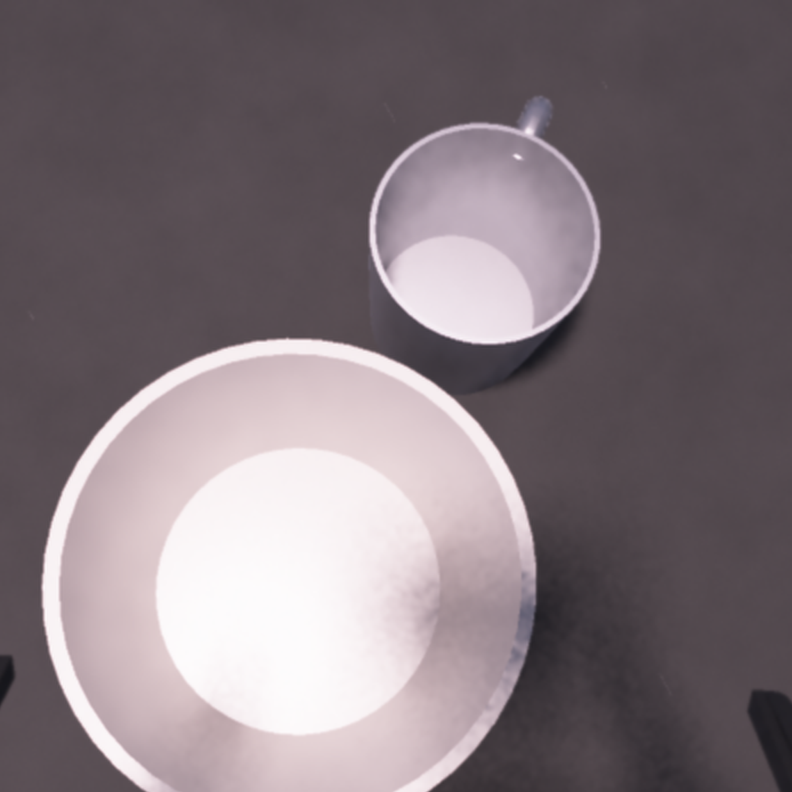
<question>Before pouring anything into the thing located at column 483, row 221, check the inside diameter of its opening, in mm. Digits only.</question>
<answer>69</answer>
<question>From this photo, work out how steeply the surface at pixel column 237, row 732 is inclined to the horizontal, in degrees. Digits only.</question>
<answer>74</answer>
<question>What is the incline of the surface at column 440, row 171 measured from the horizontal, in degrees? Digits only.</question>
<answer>88</answer>
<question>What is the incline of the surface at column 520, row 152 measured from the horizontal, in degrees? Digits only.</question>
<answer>89</answer>
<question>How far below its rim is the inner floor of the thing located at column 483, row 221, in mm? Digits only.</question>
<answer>86</answer>
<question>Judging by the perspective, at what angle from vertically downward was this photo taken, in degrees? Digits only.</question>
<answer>13</answer>
